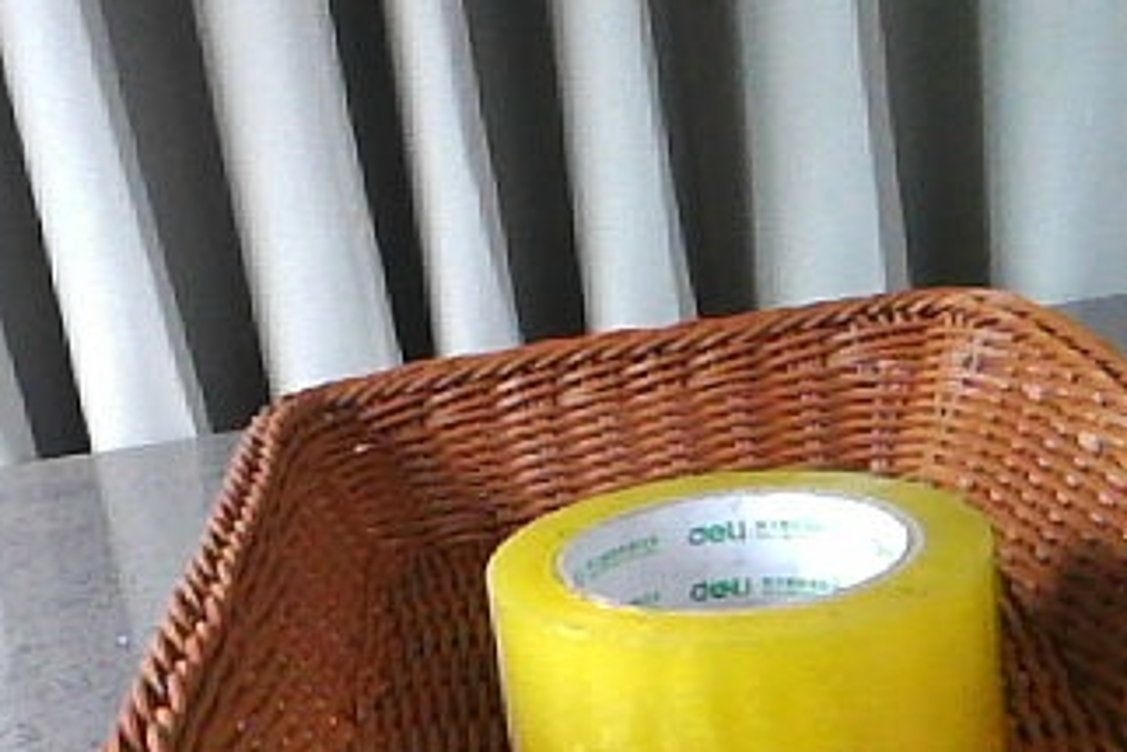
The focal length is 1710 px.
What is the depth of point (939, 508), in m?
0.384
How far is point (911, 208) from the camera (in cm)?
77.2
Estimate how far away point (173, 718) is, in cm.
33.1
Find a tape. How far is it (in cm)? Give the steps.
Position in the image: (747, 655)
Edge pixels: (501, 684), (998, 622)
Size in pixels = √((998 - 501)² + (684 - 622)²) = 501 px
Actual size ≈ 10.5 cm
Depth = focal length · actual size / size in pixels = 1710 · 10.5 / 501 = 35.8 cm
